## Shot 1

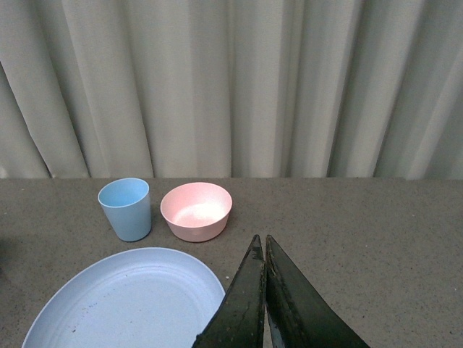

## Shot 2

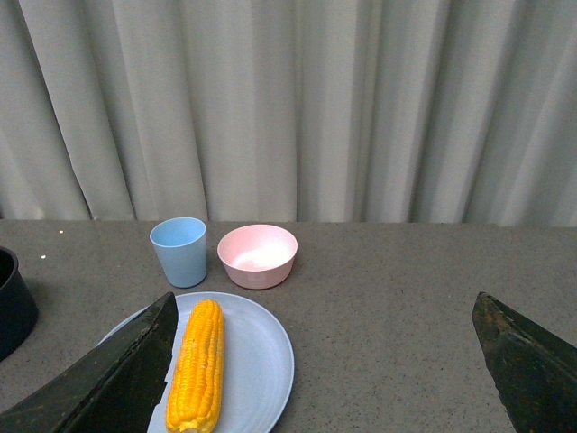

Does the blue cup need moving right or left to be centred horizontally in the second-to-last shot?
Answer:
right
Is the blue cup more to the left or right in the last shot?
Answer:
left
